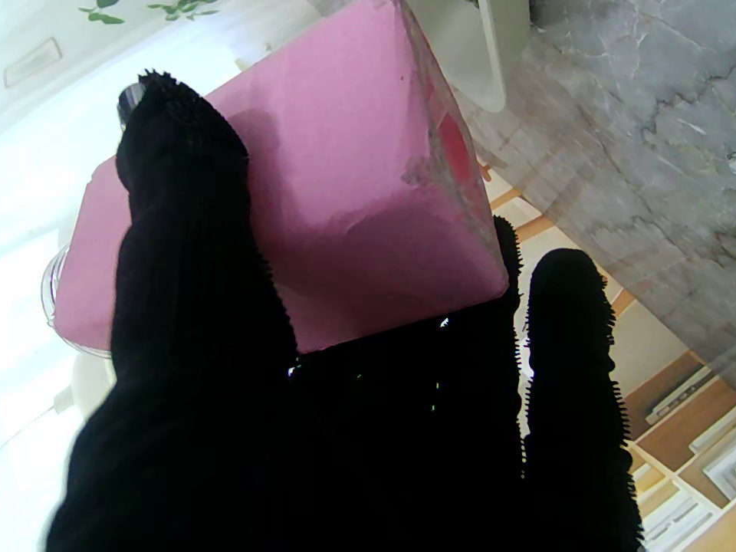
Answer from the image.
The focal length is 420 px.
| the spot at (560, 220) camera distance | 0.45 meters |
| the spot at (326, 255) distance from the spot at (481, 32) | 0.26 meters |
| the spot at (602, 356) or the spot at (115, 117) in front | The spot at (602, 356) |
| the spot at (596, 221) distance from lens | 0.37 meters |
